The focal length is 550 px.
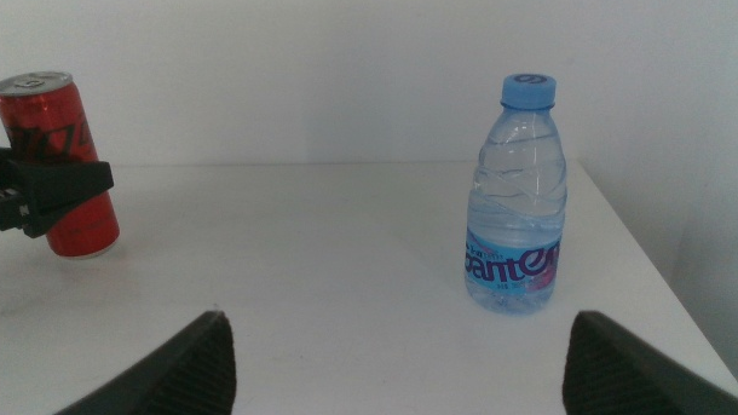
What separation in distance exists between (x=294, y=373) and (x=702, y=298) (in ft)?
1.663

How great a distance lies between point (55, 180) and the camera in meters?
0.390

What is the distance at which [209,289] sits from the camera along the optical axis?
1.413 ft

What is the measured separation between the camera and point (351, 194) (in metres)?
0.577

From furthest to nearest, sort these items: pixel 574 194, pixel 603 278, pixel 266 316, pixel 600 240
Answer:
1. pixel 574 194
2. pixel 600 240
3. pixel 603 278
4. pixel 266 316

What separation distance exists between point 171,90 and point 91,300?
27.0 centimetres

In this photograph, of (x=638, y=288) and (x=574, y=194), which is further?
(x=574, y=194)

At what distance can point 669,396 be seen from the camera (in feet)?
0.267

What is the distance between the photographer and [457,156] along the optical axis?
0.637m

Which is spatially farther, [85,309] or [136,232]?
[136,232]

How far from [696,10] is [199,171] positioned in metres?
0.556

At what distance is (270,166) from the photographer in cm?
64.7

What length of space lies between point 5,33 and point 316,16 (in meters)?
0.330

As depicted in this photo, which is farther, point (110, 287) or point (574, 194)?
point (574, 194)

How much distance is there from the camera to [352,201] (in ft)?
1.845

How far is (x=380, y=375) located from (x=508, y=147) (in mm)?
168

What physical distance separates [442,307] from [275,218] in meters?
0.204

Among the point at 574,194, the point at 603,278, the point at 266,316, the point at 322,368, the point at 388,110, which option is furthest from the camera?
the point at 388,110

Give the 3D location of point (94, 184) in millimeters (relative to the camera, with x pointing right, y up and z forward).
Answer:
(-211, 18, 421)

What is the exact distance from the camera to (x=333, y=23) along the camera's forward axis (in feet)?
1.856

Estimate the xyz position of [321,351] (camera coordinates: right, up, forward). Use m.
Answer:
(-0.032, -0.097, 0.367)

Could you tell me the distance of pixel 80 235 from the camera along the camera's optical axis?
458mm

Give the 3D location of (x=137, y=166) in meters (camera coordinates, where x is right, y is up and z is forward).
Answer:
(-0.275, 0.049, 0.648)
